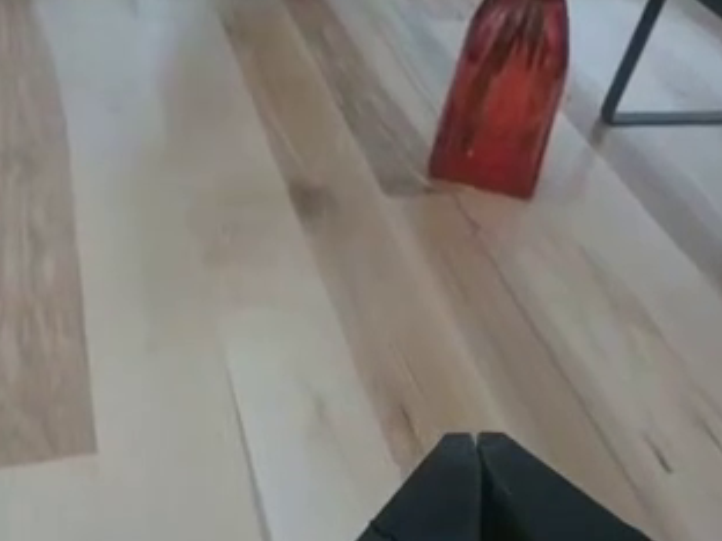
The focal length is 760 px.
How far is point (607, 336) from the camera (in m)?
0.30
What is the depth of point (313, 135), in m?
0.36
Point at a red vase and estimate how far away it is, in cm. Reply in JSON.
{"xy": [505, 93], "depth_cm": 33.0}
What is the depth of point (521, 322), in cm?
29.9
